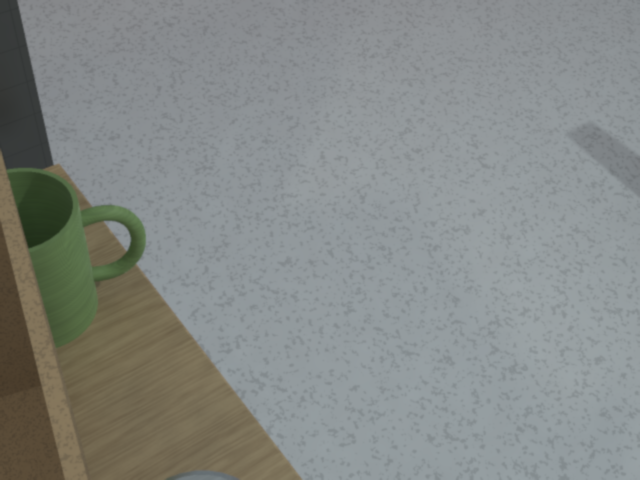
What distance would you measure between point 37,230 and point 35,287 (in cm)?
27.1

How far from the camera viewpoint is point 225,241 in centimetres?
185.3

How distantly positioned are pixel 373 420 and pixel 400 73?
1042 mm

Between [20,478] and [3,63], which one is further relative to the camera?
[3,63]

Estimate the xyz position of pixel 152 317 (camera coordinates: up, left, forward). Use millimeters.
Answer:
(-51, 110, 573)

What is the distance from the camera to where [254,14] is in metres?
2.42

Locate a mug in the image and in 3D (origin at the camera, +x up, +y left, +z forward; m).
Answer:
[68,248], at (-0.005, 0.146, 0.505)

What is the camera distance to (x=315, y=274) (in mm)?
1808

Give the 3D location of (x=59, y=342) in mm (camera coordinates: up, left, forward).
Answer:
(-65, 164, 550)

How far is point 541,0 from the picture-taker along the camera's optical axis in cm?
256.6

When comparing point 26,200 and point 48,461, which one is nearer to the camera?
point 48,461

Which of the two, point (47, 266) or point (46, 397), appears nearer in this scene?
point (46, 397)

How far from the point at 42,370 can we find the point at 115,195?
168.3 centimetres

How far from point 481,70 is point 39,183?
6.323 ft

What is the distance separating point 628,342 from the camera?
5.714 feet

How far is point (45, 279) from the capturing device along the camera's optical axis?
505 mm

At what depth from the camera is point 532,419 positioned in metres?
1.61

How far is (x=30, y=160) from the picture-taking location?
27.90 inches
